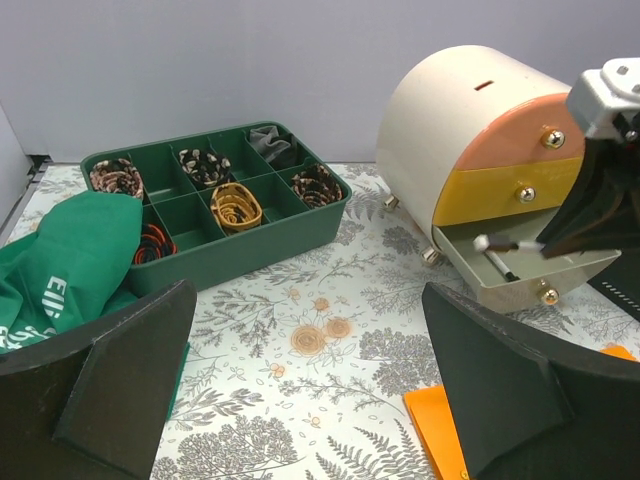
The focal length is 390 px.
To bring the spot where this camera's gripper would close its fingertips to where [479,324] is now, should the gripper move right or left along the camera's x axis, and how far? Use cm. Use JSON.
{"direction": "right", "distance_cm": 4.5}

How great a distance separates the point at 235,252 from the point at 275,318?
0.09 m

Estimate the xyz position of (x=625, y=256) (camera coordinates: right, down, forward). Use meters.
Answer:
(0.421, 0.017, 0.521)

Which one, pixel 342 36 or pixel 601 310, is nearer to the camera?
pixel 601 310

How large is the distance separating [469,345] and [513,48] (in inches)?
28.13

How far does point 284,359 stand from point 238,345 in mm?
54

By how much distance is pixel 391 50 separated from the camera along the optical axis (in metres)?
0.63

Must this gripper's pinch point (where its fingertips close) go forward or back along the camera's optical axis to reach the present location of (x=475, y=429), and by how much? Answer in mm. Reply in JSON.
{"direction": "back", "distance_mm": 46}

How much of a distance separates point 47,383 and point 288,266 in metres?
0.47

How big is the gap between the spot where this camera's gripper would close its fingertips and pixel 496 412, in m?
0.08

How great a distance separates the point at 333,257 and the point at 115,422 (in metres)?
0.47

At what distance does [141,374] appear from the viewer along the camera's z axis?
104 mm

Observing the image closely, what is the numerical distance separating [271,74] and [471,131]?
353mm

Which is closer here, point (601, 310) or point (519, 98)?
point (519, 98)

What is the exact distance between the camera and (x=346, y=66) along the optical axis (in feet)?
2.09

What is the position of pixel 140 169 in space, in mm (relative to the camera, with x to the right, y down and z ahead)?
(-254, -109, 577)

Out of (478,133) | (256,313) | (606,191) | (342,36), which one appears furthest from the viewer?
(342,36)

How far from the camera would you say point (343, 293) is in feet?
1.67

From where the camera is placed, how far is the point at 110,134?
656 mm

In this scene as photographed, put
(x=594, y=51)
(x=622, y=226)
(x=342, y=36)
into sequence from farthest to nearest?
(x=594, y=51) > (x=342, y=36) > (x=622, y=226)

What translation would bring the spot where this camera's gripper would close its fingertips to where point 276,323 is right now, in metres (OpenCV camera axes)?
(-0.041, 0.077, 0.317)

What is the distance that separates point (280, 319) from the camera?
0.47 m

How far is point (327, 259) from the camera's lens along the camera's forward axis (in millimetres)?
552

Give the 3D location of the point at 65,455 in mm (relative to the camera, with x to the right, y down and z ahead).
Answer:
(-47, 40, 74)

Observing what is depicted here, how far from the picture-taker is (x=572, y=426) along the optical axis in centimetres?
6.5

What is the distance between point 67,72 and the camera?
0.58m
